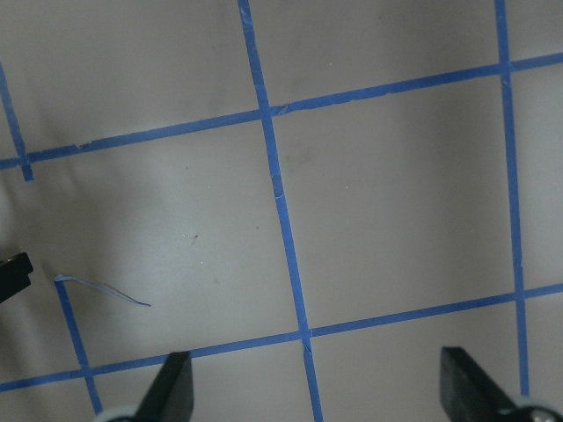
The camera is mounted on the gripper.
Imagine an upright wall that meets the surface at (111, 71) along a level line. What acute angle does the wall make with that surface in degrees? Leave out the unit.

90

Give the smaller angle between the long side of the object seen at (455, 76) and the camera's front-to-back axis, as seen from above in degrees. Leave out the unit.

84

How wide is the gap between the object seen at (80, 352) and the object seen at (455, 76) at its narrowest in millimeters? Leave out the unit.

285

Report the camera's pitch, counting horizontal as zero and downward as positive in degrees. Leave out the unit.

79

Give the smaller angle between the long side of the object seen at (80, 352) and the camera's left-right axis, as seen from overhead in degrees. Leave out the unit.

80

